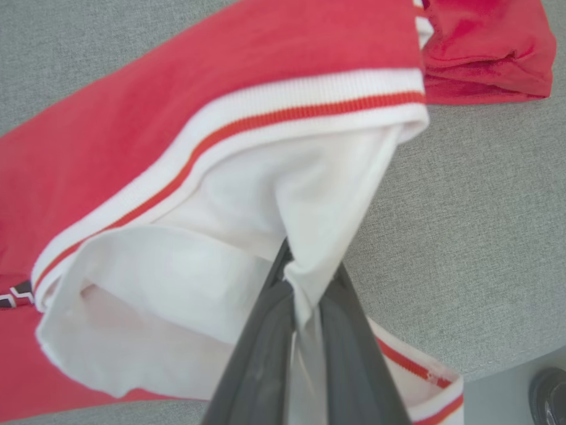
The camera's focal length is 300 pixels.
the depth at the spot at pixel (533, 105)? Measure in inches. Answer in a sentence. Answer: The spot at pixel (533, 105) appears at a camera distance of 7.2 in.
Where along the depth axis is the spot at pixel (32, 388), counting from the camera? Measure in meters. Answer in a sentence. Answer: The distance from the camera to the spot at pixel (32, 388) is 0.191 m.
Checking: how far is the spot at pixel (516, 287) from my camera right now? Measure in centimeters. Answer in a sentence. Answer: The z-distance from the camera to the spot at pixel (516, 287) is 17.5 cm.
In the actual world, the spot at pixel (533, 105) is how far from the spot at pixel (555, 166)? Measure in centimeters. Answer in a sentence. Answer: In the real scene, the spot at pixel (533, 105) and the spot at pixel (555, 166) are separated by 4.3 cm, point to point.
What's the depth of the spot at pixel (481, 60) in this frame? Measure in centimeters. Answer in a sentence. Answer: The spot at pixel (481, 60) appears at a camera distance of 15.8 cm.
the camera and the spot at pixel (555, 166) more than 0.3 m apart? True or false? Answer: false
